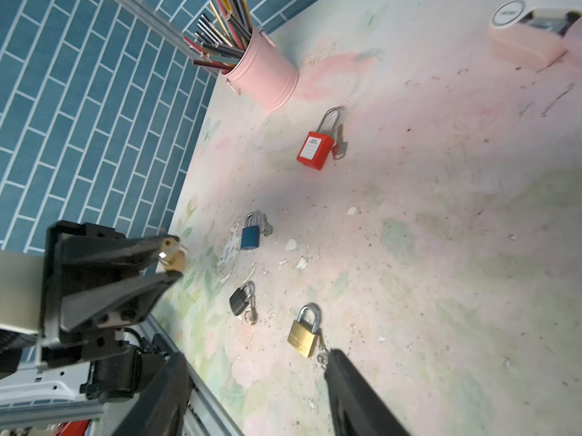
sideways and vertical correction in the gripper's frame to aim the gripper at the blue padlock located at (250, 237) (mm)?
1 right, 144 down
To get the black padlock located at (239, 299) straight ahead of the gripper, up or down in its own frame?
down
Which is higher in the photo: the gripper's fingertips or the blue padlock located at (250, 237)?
The blue padlock located at (250, 237).
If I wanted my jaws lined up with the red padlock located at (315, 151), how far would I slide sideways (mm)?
95 right
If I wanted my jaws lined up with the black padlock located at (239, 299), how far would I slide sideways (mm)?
18 left
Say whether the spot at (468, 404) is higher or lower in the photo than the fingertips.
Lower.
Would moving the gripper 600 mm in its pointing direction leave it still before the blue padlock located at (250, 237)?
No.
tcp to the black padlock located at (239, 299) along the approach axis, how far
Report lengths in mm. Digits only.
258
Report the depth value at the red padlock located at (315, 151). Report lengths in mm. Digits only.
375
